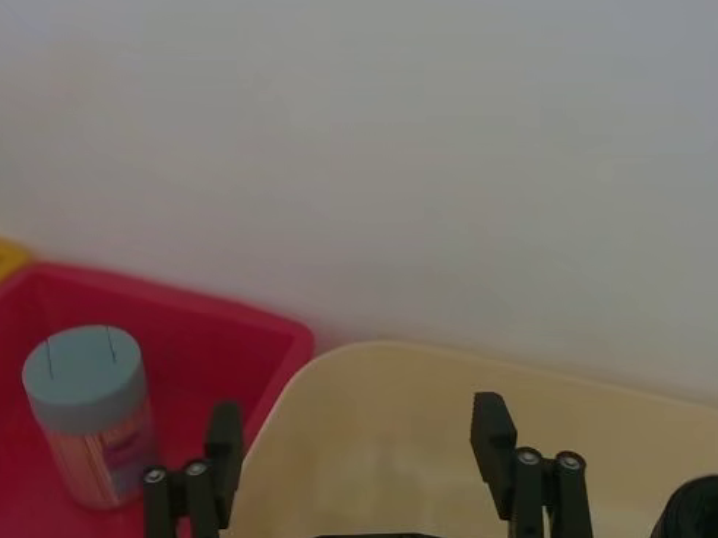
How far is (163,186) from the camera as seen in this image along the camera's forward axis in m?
0.300

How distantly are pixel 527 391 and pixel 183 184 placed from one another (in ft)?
0.649

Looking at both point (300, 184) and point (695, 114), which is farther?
point (300, 184)

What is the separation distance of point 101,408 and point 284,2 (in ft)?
0.596

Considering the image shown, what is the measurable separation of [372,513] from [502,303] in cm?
12.3

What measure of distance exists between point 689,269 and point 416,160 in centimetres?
11.9

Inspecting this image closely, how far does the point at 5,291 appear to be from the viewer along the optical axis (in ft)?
0.987

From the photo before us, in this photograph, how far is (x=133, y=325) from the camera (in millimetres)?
318

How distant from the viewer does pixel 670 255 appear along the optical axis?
0.235m

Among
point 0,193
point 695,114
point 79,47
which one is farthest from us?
point 0,193

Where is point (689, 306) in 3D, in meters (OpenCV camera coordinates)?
(0.138, 0.016, 0.244)

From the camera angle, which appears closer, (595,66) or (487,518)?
(595,66)

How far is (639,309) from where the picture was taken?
0.252 meters

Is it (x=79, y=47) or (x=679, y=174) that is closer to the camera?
(x=679, y=174)

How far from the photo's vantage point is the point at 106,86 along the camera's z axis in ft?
0.907

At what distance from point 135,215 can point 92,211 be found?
29 millimetres

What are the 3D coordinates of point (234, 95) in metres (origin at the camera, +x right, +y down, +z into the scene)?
(-0.056, -0.078, 0.258)

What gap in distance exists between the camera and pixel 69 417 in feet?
0.750

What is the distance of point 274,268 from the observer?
30.6 cm

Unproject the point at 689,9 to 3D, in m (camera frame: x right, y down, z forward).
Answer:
(0.105, -0.083, 0.189)

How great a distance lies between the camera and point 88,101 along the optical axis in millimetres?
284

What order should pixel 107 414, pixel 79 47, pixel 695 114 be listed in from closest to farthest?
1. pixel 695 114
2. pixel 107 414
3. pixel 79 47

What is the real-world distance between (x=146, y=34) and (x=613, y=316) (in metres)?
0.242
